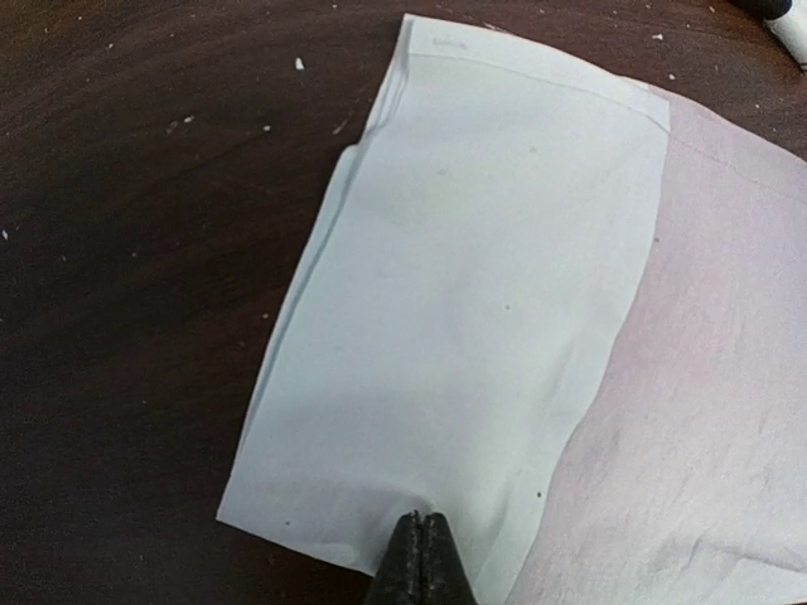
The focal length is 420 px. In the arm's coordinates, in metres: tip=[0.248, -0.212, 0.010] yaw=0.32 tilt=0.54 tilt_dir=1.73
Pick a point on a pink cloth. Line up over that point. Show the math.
Pink cloth: pixel (676, 504)
Going straight down, the gripper lands at: (418, 528)
Gap right in the picture ≈ 0.077 m
Gap up in the picture ≈ -0.003 m
Picture right, in the arm's axes = (cos(yaw), sin(yaw)) = (cos(0.32), sin(0.32)) = (0.949, 0.315)
Picture up, in the arm's axes = (-sin(yaw), cos(yaw)) = (-0.315, 0.949)
Move = gap right × picture right + gap up × picture up = 0.077 × (0.949, 0.315) + (-0.003) × (-0.315, 0.949) = (0.074, 0.021) m
Goal = tip + move = (0.248, -0.212) + (0.074, 0.021) = (0.322, -0.191) m
Distance to move = √(0.074² + 0.021²) = 0.077 m
Lined up to begin with (within 0.02 m)? 0.077 ≥ 0.02, so no
